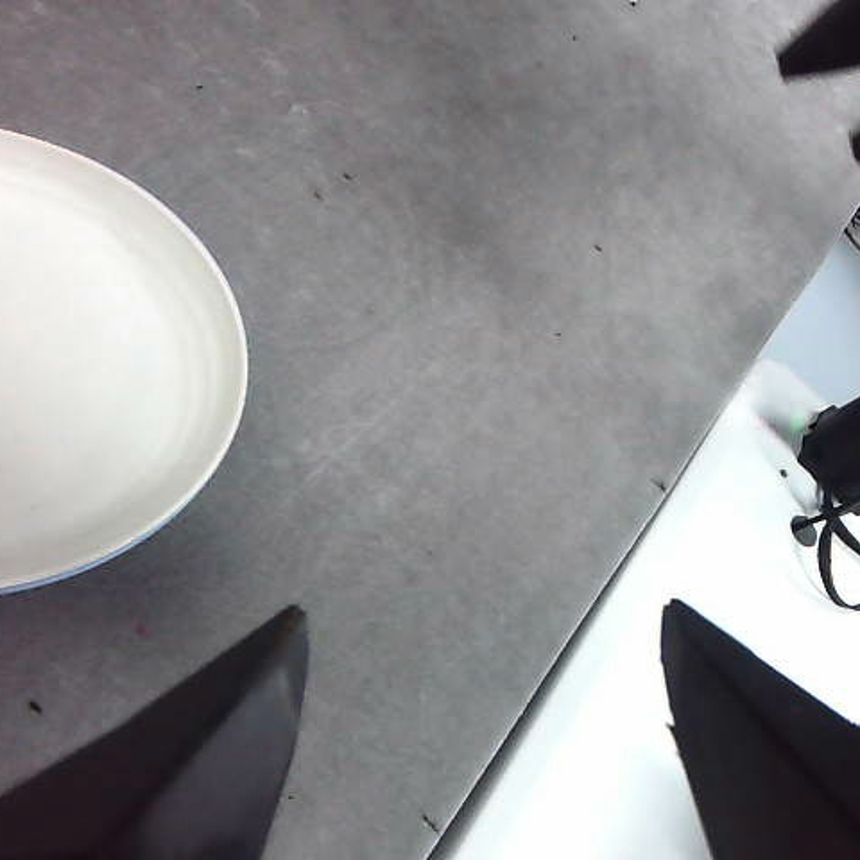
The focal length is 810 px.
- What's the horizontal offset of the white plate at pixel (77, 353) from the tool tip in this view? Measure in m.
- Just about 0.173 meters to the left.
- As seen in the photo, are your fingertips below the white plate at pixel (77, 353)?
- Yes.
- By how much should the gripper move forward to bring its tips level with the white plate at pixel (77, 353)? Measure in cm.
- Close to 22.7 centimeters.
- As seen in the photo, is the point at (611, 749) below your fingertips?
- Yes.
